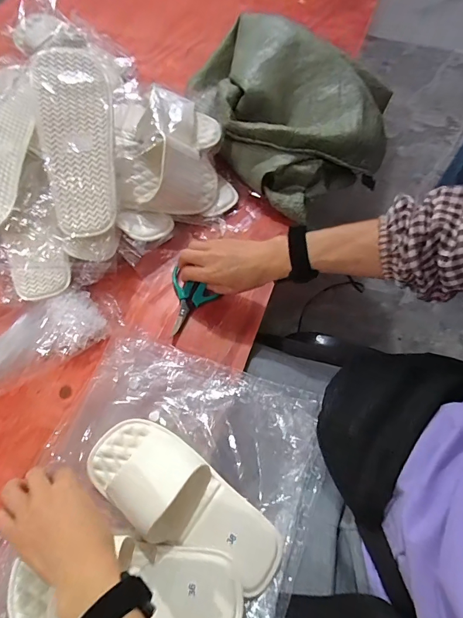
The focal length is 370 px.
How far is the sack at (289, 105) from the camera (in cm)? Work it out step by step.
Endpoints: (209, 59), (374, 184)
True span ≈ 36.8 cm
Span in the image = √((374 − 209)² + (184 − 59)²) = 207 px
Depth = focal length × true span / span in the image = 370 × 36.8 / 207 = 65.8 cm
